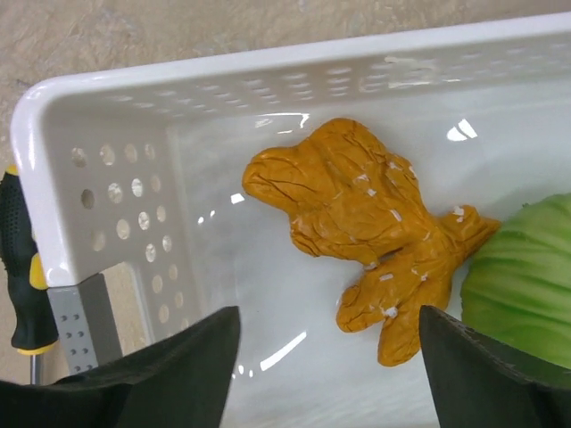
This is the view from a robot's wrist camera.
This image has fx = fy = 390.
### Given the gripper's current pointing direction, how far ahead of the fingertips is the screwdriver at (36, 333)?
2.7 centimeters

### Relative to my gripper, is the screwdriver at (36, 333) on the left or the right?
left

